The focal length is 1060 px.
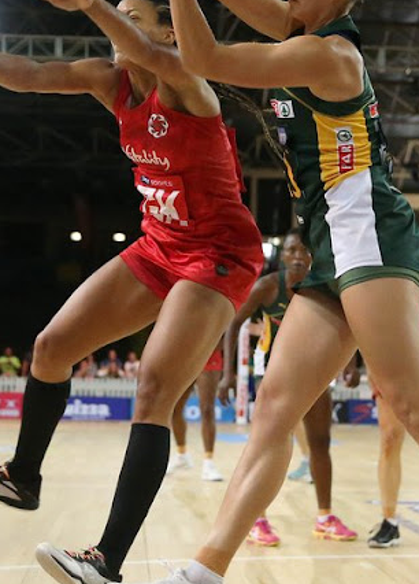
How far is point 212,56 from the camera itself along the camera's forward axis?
124 inches

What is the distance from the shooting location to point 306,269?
313 inches

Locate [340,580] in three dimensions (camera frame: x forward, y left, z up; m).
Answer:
(5.46, -0.66, -1.45)

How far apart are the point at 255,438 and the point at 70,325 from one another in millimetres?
920

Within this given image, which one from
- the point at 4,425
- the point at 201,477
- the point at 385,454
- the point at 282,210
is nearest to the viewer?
the point at 385,454

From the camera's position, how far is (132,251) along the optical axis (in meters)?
4.04

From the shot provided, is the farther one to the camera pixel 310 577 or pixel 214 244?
pixel 310 577

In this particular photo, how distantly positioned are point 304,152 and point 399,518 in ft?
16.0

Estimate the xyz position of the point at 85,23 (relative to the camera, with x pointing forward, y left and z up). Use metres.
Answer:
(23.11, 2.74, 5.92)

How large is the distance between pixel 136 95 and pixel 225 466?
838 cm

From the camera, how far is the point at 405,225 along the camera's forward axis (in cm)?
339

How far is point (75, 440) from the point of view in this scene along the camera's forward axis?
15910 millimetres

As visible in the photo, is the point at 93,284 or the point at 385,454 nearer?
the point at 93,284

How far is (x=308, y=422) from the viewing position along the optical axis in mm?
6992

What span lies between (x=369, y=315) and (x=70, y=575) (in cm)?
123

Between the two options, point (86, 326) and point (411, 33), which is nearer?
point (86, 326)

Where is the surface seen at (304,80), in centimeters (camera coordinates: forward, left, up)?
(317, -29, 64)

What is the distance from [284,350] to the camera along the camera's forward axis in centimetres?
345

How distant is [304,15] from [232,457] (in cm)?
1019

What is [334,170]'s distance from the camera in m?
3.40

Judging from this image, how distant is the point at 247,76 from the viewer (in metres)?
3.13

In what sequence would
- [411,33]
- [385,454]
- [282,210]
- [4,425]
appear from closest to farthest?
[385,454], [4,425], [411,33], [282,210]

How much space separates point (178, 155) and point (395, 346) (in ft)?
3.89
